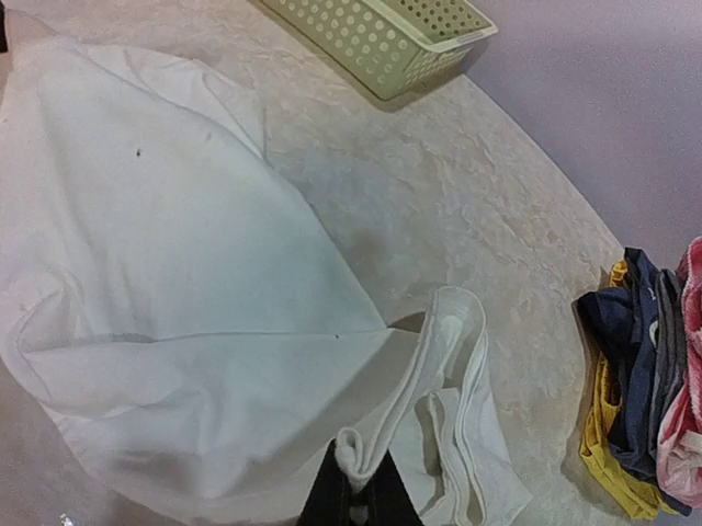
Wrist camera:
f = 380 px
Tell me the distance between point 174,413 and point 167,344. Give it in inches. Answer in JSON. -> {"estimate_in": 1.4}
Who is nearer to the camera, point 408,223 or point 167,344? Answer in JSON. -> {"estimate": "point 167,344"}
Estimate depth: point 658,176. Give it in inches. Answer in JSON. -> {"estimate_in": 15.4}
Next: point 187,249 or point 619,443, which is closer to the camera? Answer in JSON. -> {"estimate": "point 187,249"}
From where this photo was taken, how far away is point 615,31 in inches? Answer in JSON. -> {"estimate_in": 12.4}
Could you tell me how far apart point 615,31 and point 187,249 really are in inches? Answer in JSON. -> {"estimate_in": 19.9}
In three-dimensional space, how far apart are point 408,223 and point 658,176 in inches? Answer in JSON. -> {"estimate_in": 15.7}
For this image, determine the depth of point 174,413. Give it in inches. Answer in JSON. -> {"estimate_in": 6.5}
